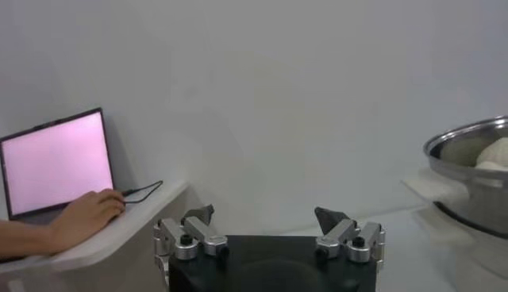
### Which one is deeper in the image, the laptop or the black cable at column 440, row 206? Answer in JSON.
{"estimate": "laptop"}

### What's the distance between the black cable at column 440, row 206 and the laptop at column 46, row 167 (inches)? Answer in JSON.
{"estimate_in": 36.0}

